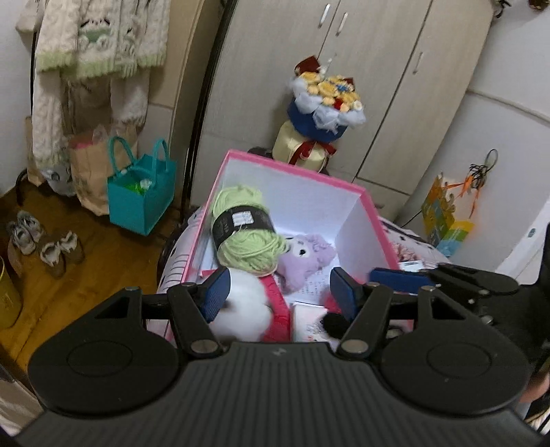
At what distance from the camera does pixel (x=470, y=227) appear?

Its depth is about 73.0 centimeters.

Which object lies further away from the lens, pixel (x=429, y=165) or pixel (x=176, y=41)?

Pixel (x=429, y=165) is more distant.

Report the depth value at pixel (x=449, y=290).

Roughly 15.7 centimeters.

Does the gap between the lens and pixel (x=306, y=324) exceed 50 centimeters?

No.

